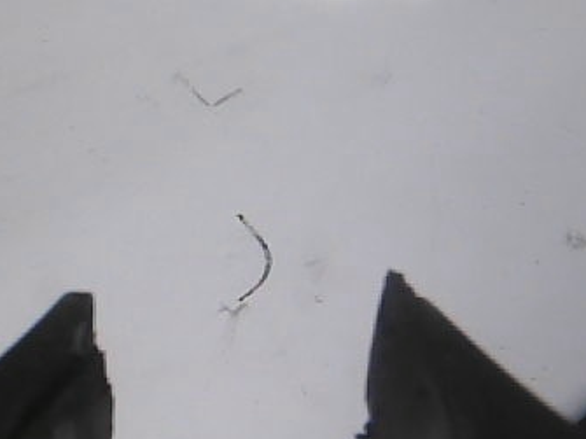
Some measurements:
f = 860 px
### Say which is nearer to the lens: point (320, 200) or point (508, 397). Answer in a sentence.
That would be point (508, 397).

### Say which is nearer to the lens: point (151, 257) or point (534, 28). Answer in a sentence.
That would be point (151, 257).

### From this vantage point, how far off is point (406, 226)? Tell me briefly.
About 38.8cm.

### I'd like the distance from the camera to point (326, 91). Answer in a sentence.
Its depth is about 42.1cm.

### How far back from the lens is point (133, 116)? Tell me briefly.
41.1cm, roughly.

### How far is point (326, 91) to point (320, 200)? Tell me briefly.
About 6.1cm.

